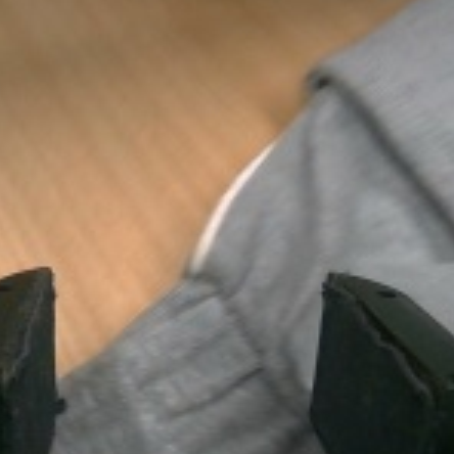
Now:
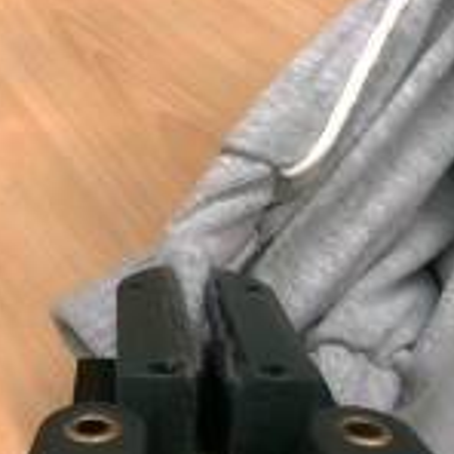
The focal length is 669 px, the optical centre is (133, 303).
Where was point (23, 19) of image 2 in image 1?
out of view
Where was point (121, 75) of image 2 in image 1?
out of view
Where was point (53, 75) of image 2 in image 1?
out of view
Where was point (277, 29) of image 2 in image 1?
out of view
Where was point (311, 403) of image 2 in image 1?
on the gripper
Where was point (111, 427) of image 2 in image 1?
on the gripper
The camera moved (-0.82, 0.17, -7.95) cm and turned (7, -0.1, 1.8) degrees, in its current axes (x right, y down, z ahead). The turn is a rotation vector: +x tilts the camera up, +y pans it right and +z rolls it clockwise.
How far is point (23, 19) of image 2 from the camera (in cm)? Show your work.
Match in image 1: out of view, so can't triangulate
Depth ≈ 35.2 cm
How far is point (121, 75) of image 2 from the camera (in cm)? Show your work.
Match in image 1: out of view, so can't triangulate
Depth ≈ 31.4 cm
